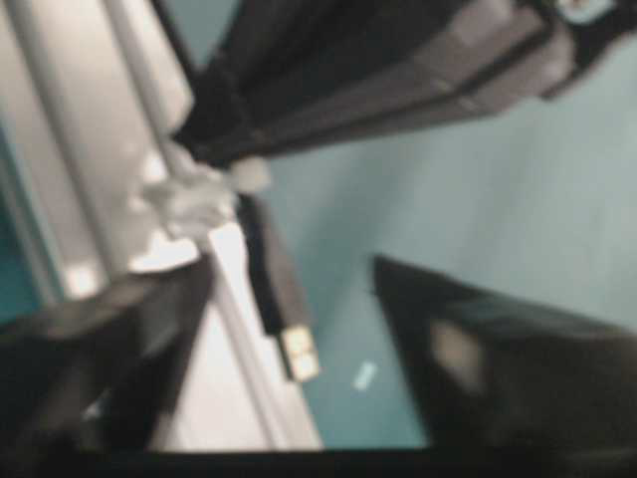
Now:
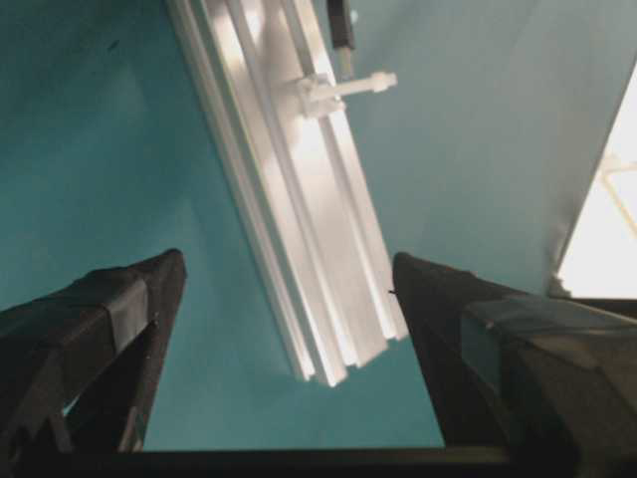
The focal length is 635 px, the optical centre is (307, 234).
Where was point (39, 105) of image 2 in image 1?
out of view
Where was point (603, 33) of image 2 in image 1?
out of view
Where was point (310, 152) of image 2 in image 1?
out of view
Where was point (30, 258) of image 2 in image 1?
out of view
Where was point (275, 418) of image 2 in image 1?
out of view
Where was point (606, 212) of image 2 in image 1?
out of view
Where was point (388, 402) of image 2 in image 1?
out of view
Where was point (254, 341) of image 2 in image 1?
out of view
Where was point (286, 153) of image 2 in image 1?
out of view
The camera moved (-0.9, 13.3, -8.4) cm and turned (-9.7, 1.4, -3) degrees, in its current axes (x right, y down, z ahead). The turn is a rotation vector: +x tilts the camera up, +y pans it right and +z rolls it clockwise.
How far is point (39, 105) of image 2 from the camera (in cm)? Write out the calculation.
In image 1: out of view, so can't triangulate
Depth by eye ~ 24.9 cm
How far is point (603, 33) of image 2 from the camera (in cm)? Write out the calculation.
In image 1: out of view, so can't triangulate
Depth by eye ~ 52.6 cm
